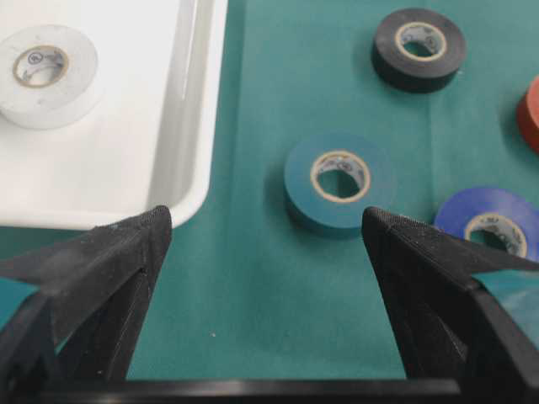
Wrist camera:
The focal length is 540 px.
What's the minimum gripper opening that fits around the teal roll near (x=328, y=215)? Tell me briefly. It measures about 69 mm.
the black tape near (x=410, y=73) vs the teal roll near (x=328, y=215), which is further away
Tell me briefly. That would be the black tape.
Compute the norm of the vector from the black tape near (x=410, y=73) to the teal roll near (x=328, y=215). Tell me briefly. Best guess: 128 mm.
